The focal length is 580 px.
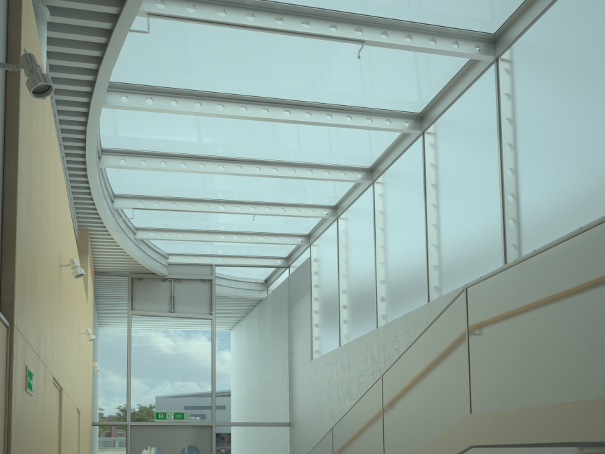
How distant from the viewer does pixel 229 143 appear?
31.6ft

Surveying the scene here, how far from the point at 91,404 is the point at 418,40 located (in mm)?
9437

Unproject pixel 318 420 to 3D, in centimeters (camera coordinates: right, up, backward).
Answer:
(35, -401, -1193)

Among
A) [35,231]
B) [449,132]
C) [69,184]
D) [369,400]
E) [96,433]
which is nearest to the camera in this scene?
[35,231]

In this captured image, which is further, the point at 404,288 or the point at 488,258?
the point at 404,288

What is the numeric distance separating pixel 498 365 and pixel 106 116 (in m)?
6.49

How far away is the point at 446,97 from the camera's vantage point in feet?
28.7

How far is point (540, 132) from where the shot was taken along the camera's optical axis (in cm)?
675

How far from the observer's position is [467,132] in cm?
813

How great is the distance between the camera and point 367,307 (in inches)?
408

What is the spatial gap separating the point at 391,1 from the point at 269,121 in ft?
8.54

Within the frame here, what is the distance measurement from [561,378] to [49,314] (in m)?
3.76

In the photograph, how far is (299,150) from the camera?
1002cm

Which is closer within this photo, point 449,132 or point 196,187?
point 449,132

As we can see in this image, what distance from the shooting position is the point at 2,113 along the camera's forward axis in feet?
11.0

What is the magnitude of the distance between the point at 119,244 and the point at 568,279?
31.9 ft

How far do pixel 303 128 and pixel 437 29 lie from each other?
2460 mm

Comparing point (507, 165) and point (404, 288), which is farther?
point (404, 288)

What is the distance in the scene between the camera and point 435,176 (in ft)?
28.7

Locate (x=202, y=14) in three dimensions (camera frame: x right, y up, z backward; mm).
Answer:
(-1001, 2010, -6717)

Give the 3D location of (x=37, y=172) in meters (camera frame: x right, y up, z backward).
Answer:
(-1.76, 0.34, -4.12)

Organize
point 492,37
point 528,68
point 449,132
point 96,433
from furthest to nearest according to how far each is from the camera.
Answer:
point 96,433
point 449,132
point 492,37
point 528,68

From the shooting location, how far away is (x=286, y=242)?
13.7 metres
